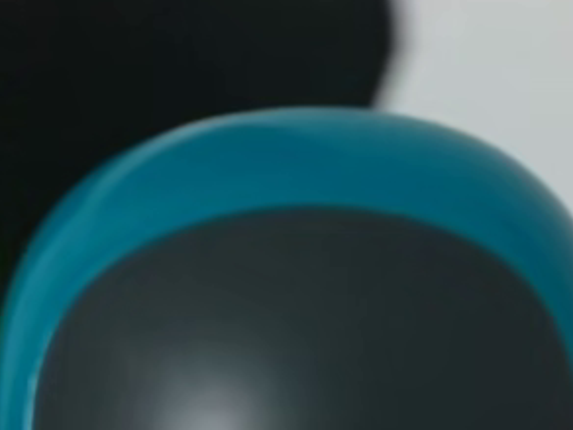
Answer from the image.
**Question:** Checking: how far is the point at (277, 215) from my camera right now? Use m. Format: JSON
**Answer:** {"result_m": 0.099}

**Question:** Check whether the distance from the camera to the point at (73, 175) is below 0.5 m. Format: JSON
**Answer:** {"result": true}

